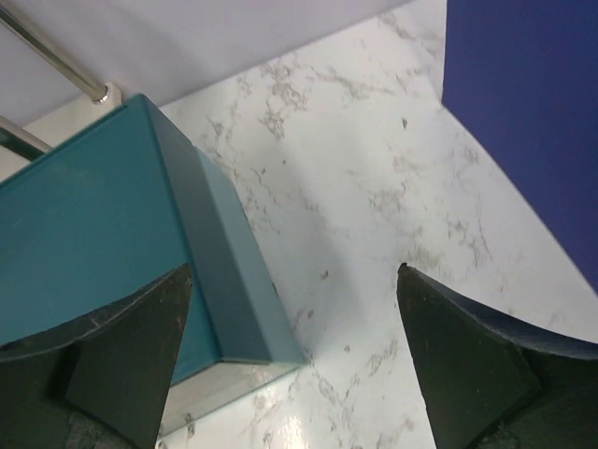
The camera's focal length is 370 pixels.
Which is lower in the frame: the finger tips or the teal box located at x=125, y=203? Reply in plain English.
In the frame, the finger tips appear lower than the teal box located at x=125, y=203.

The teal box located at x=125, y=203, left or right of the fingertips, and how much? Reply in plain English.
In the left-right direction, the teal box located at x=125, y=203 is displaced from the claw by 4.8 inches left.

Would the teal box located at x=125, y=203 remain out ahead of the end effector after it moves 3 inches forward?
Yes.

